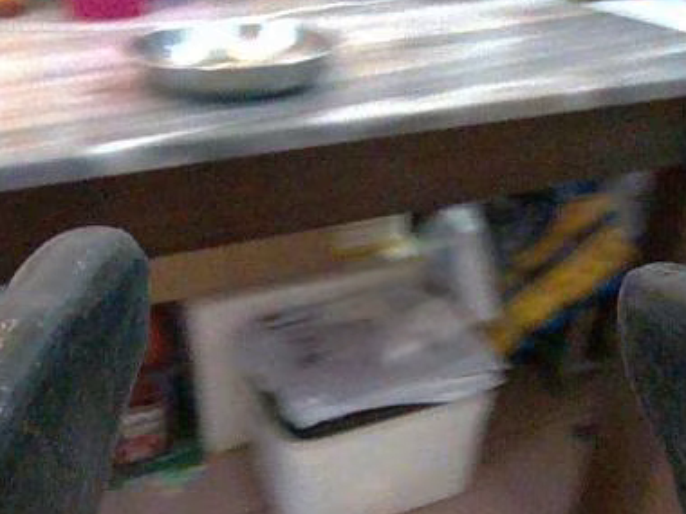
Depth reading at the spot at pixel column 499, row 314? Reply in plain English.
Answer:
Around 112.7 cm.
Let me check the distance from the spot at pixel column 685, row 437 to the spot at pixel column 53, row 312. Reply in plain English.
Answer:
Around 7.2 cm.
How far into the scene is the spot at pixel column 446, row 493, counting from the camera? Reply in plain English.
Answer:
The depth is 108.6 cm.
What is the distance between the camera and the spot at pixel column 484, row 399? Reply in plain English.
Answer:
99.0 cm, roughly.
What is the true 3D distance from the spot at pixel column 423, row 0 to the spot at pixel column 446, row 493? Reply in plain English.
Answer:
Straight line: 69.2 cm.
